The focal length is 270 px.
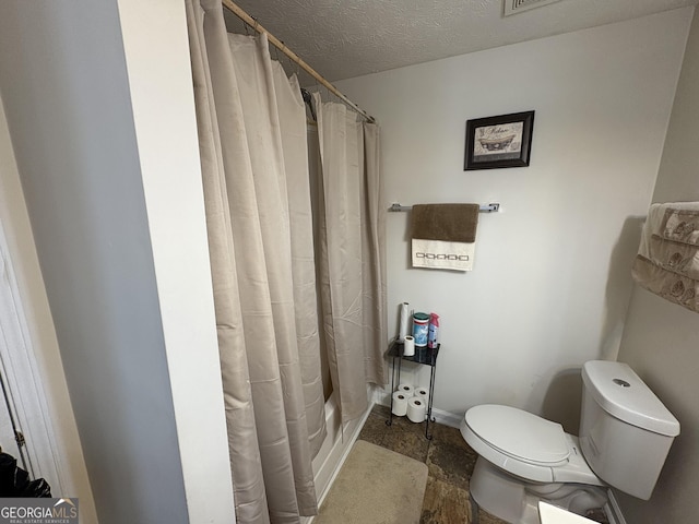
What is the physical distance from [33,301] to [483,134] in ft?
6.41

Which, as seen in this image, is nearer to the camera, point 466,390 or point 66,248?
point 66,248

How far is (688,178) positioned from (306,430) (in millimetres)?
1821

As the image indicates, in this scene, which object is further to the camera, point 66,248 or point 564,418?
point 564,418

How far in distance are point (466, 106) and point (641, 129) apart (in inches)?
31.0

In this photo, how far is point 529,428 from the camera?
1.34 meters

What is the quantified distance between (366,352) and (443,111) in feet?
5.20

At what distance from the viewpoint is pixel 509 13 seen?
115 cm

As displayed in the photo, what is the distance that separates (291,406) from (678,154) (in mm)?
1887

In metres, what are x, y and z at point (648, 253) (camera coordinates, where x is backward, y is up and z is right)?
(-1.11, 0.03, 1.25)

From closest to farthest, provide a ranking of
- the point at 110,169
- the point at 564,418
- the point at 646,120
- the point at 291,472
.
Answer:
the point at 110,169
the point at 291,472
the point at 646,120
the point at 564,418

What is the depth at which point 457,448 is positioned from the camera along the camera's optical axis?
1.70 m

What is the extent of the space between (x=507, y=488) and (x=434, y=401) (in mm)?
640

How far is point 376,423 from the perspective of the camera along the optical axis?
1.90 m

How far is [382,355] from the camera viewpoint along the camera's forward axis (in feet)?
6.07

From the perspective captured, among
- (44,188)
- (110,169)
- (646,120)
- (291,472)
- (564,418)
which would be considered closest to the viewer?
(110,169)

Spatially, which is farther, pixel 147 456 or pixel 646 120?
pixel 646 120

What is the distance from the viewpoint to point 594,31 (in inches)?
48.8

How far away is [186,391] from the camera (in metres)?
0.57

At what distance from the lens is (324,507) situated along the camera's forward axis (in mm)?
1366

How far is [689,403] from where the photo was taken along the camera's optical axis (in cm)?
97

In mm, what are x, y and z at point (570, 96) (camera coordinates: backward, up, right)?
(-1317, 821, 1098)

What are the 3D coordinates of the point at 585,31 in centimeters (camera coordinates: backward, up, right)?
(-125, 109, 112)
